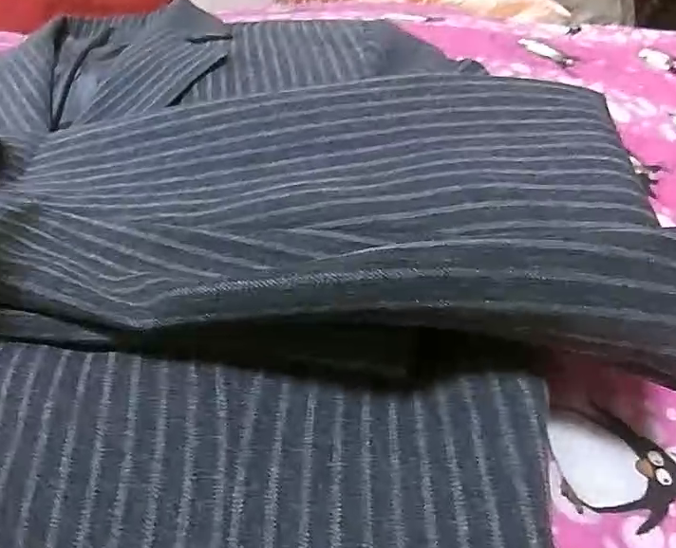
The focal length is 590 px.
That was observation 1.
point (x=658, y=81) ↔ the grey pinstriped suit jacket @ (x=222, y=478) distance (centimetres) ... 45.9
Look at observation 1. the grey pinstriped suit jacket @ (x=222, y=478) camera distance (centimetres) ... 13.1
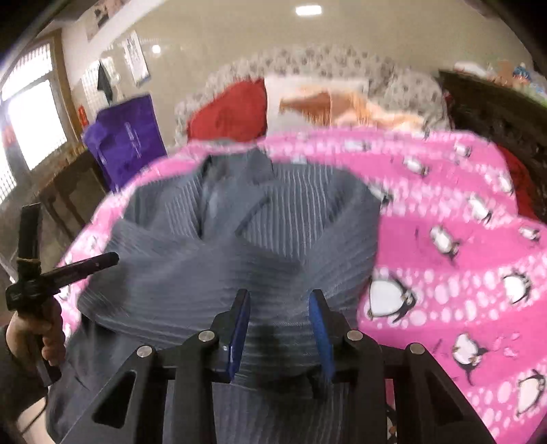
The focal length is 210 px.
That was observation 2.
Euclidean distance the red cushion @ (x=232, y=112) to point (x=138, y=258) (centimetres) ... 70.9
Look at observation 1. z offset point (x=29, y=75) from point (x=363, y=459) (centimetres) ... 18.5
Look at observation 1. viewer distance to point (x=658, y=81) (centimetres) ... 41.1
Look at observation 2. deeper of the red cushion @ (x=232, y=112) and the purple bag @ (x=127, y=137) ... red cushion
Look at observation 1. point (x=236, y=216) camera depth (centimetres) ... 18.6
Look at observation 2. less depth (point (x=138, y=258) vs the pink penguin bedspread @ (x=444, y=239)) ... pink penguin bedspread @ (x=444, y=239)
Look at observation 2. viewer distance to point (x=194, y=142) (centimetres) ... 56.9
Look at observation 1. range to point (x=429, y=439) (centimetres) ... 14.5
